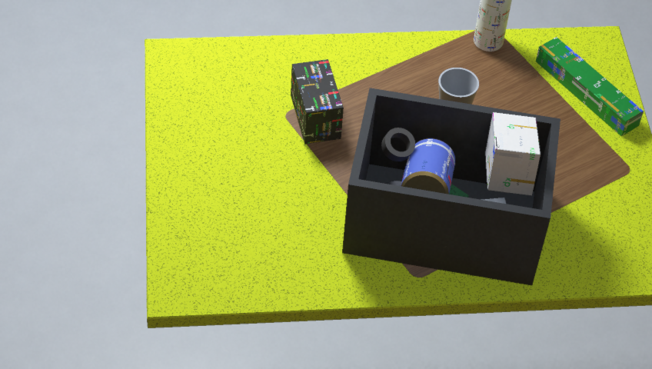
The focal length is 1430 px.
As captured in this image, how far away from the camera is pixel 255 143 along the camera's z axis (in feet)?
7.807

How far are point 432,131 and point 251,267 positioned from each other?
1.181 feet

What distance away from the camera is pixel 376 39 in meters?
2.547

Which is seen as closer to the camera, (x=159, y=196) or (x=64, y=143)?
(x=159, y=196)

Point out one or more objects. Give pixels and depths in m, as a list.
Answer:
- box (512,154): 2.115 m

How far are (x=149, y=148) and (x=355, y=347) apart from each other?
90.4cm

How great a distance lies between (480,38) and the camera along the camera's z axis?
2.520m

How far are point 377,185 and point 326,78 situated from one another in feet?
1.058

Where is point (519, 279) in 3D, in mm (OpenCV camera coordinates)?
(299, 147, 2213)

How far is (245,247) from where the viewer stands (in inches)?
88.25

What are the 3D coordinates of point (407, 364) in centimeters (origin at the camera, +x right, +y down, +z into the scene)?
(17.5, 38.5, 306.4)

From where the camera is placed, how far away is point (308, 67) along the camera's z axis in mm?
2386

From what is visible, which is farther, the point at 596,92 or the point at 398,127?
the point at 596,92

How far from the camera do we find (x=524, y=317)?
10.348 ft

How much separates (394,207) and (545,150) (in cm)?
27.8

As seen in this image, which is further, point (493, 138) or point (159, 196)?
point (159, 196)

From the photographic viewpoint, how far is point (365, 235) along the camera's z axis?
219.8 cm

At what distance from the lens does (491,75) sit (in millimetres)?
2503
